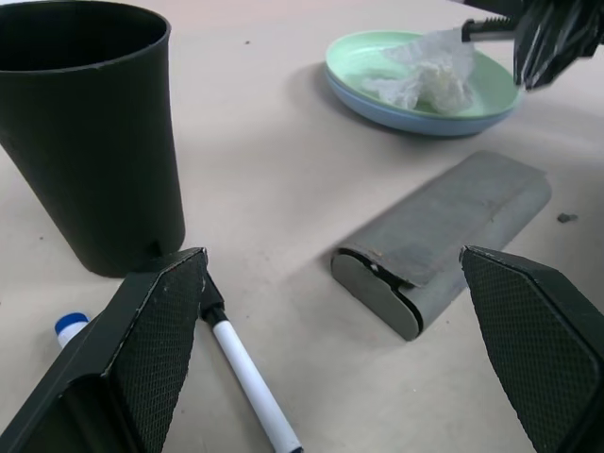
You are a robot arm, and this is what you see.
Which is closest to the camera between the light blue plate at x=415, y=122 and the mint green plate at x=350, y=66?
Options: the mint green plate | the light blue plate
the light blue plate

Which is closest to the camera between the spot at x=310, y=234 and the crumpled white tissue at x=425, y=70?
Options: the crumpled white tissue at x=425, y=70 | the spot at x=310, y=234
the spot at x=310, y=234

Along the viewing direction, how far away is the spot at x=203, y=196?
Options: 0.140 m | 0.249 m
0.249 m

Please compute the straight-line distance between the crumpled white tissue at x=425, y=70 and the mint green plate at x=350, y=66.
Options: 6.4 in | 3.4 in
3.4 in

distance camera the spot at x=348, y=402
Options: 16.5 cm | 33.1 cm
16.5 cm

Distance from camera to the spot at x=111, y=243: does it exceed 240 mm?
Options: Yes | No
No

